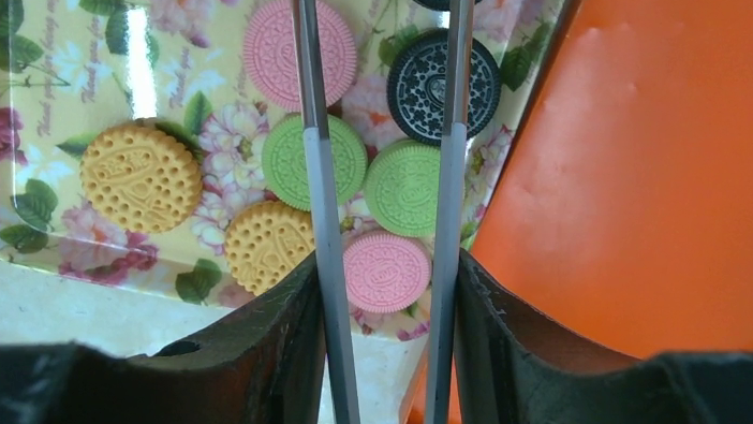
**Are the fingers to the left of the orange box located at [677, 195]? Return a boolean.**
True

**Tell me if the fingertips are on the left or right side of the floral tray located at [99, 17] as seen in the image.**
right

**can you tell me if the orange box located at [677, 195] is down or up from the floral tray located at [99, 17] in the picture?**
down

